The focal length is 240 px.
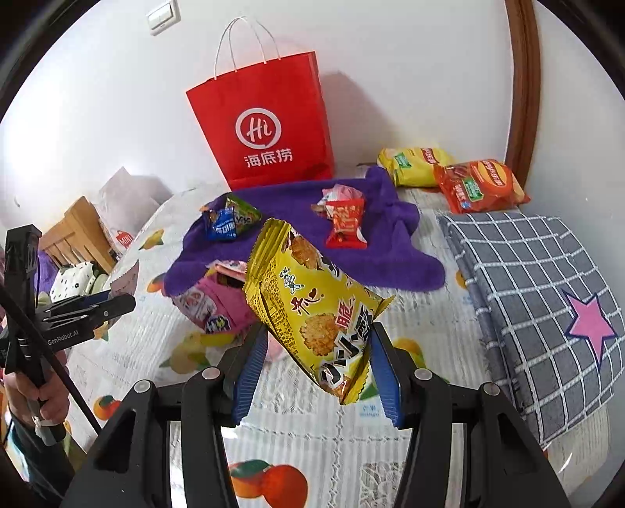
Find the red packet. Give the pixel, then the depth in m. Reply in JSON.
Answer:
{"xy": [345, 227], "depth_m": 0.325}

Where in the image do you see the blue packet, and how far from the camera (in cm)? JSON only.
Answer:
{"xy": [224, 223], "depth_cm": 35.6}

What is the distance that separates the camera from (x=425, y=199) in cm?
40.0

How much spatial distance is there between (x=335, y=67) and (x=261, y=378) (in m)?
0.552

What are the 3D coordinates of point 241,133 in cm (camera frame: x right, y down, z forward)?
(-13.9, -24.3, 37.3)

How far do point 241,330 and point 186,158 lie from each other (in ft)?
1.787

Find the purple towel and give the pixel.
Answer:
(390, 250)

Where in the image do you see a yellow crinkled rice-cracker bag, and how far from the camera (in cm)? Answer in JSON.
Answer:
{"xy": [312, 313], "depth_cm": 10.6}

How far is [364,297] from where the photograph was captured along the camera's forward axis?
11.7 cm

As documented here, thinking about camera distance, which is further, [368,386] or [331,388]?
[368,386]

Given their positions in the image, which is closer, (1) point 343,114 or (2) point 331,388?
(2) point 331,388

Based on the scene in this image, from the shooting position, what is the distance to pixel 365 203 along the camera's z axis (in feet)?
1.309

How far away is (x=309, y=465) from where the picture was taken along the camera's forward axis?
6.17 inches

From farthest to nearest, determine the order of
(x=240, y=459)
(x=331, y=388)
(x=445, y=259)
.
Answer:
(x=445, y=259), (x=240, y=459), (x=331, y=388)

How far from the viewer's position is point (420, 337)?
0.748ft

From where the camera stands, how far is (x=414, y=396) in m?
0.068

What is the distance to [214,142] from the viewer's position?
391 mm

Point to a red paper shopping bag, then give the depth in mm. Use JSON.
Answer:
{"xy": [265, 125], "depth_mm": 362}

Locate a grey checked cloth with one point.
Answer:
(538,281)

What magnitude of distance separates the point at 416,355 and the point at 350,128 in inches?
18.66

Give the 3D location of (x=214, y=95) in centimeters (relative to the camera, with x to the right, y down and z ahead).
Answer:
(-17.7, -29.4, 30.8)

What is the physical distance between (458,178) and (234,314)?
15.79 inches

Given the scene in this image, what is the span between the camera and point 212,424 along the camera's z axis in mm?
52
